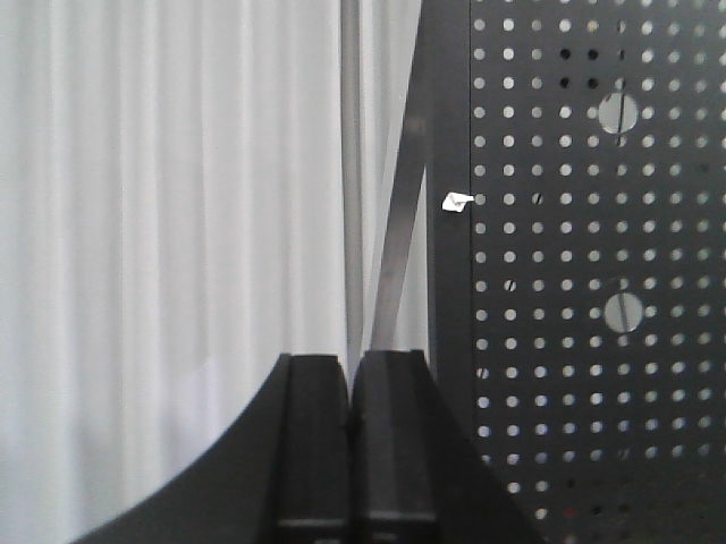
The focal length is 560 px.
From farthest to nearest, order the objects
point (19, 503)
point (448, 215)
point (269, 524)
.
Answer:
point (19, 503), point (448, 215), point (269, 524)

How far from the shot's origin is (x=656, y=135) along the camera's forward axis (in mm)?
328

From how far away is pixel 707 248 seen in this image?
0.332 metres

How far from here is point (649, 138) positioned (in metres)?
0.328

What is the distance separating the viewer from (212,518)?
0.211ft

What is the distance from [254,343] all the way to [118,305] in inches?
9.13

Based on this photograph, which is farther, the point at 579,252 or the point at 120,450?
the point at 120,450

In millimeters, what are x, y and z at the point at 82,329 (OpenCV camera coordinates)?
(-456, 140, 963)

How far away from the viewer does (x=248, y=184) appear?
0.989 metres

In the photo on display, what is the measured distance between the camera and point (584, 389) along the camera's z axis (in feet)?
1.058

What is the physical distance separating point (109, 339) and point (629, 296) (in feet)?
2.762

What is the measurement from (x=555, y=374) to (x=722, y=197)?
0.145 metres

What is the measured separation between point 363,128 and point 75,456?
73.2 cm

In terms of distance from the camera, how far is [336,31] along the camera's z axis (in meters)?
0.993

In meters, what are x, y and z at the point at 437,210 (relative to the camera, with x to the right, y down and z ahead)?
(0.050, -0.021, 0.317)

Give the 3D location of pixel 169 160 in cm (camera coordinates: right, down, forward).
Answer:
(-29.4, -14.2, 91.9)

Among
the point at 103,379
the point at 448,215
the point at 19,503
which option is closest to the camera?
the point at 448,215

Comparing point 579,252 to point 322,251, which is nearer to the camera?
point 579,252

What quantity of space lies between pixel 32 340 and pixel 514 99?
0.923 m

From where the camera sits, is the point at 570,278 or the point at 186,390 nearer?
the point at 570,278

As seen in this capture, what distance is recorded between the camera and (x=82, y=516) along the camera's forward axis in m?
0.954

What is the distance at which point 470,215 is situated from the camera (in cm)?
31.7

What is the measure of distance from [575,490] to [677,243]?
155mm
